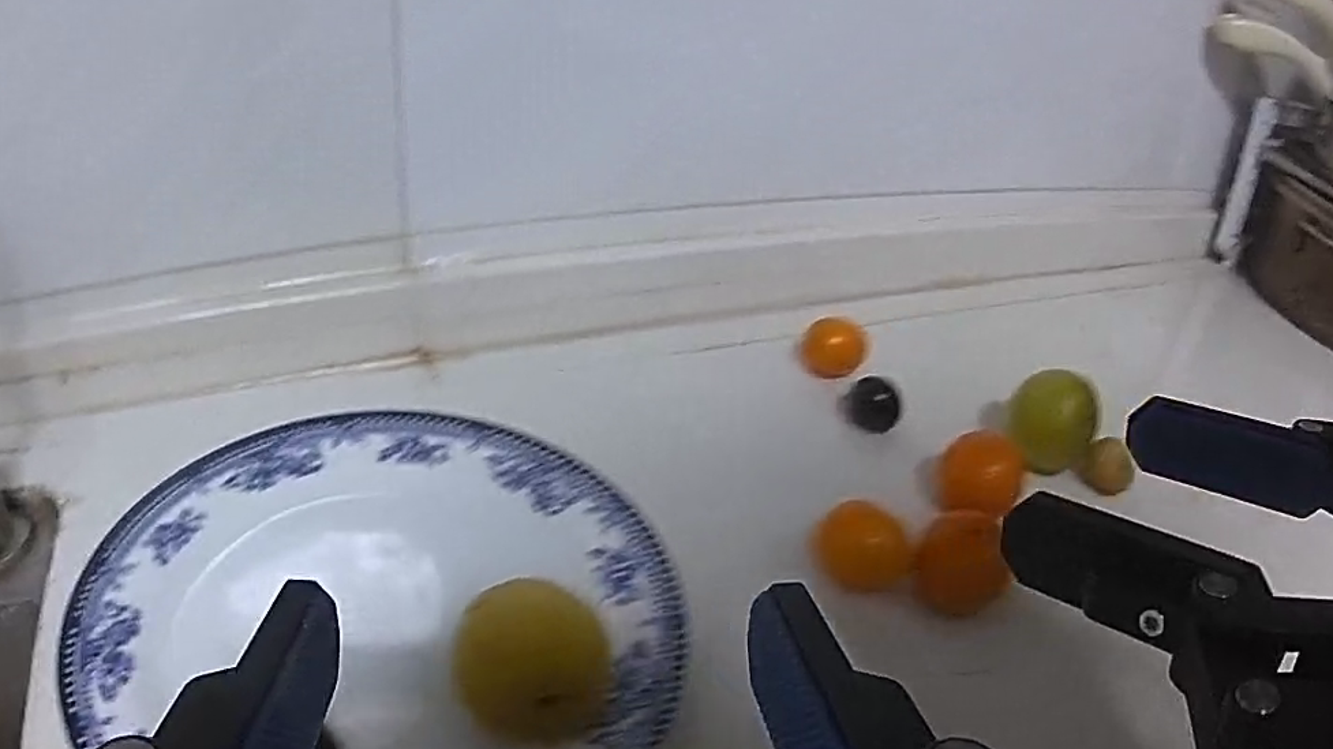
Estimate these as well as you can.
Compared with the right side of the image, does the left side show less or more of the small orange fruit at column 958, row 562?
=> less
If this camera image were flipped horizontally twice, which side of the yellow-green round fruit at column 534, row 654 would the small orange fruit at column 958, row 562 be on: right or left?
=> right
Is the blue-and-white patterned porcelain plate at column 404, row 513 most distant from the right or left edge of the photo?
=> right
